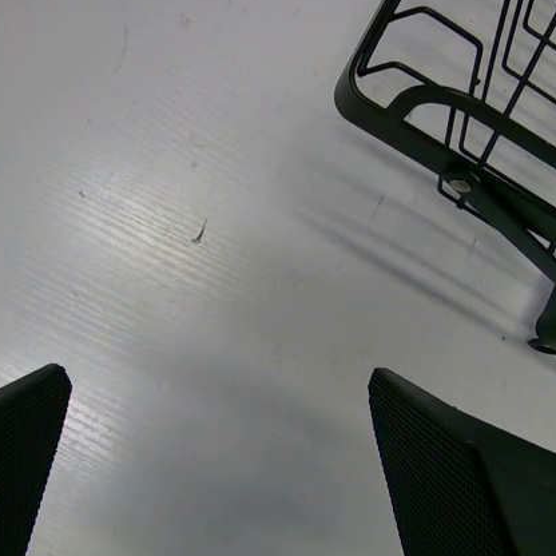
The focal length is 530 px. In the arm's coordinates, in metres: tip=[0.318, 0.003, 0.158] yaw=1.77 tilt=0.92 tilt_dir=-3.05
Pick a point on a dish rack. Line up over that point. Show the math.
Dish rack: pixel (525, 96)
Spot straight below the gripper: (191, 352)
Gap right in the image ≈ 0.203 m
Gap up in the image ≈ 0.159 m
Image right, in the arm's axes = (cos(yaw), sin(yaw)) = (cos(1.77), sin(1.77)) = (-0.198, 0.980)
Image up, in the arm's axes = (-sin(yaw), cos(yaw)) = (-0.980, -0.198)
Move = gap right × image right + gap up × image up = 0.203 × (-0.198, 0.980) + 0.159 × (-0.980, -0.198) = (-0.196, 0.167) m
New position = tip + move = (0.318, 0.003) + (-0.196, 0.167) = (0.122, 0.170) m
Length of the move = √((-0.196)² + 0.167²) = 0.257 m
Lined up before the move (within 0.02 m)? 0.257 ≥ 0.02, so no
